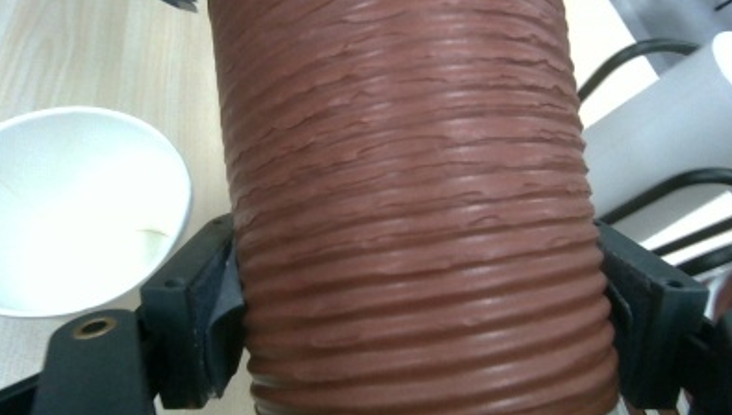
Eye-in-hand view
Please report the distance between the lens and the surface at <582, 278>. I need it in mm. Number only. 62
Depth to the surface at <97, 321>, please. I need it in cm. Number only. 6.1
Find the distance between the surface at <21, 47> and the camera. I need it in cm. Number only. 25.3
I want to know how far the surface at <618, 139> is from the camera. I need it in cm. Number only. 19.1
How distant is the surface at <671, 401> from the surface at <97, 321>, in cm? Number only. 9.4
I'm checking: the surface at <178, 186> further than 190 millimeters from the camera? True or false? False.
